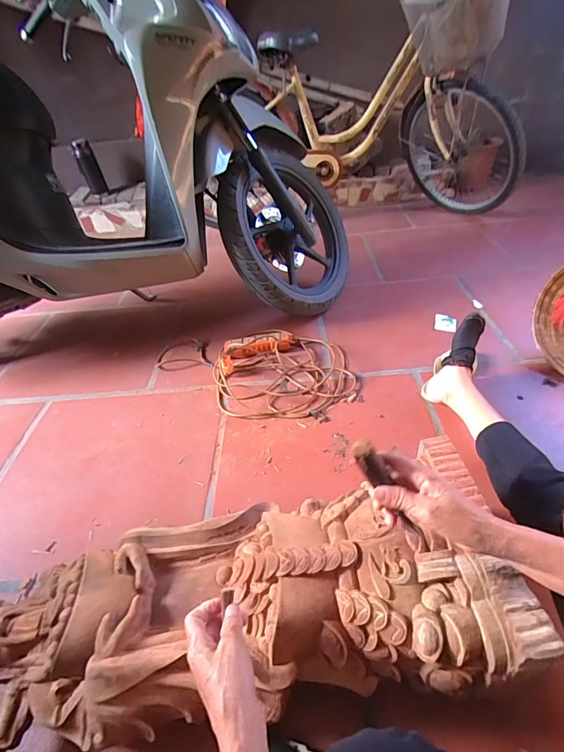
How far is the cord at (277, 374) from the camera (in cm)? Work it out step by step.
Edges: (214, 382), (359, 378)
Physical size ≈ 40.1 cm
Apparent size = √((359 - 214)² + (382 - 378)²) = 145 px
Focal length ≈ 390 px
Distance from the camera = focal length · physical size / apparent size = 390 · 40.1 / 145 = 107.9 cm
